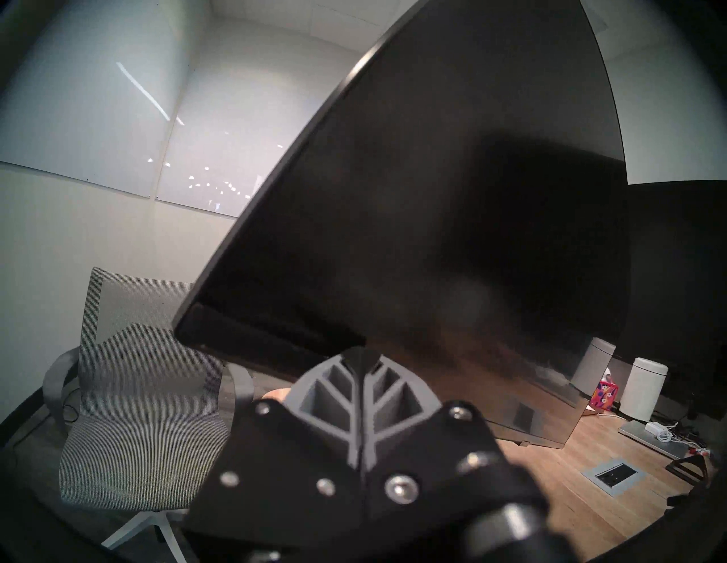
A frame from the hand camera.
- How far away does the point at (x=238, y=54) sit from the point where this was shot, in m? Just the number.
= 2.088
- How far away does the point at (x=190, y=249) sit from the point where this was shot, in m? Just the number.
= 2.170
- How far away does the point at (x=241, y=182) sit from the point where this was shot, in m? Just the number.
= 2.234
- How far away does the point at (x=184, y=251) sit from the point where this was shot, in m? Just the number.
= 2.156
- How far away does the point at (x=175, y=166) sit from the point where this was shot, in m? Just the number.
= 2.062
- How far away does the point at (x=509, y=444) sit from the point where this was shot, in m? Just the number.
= 0.690
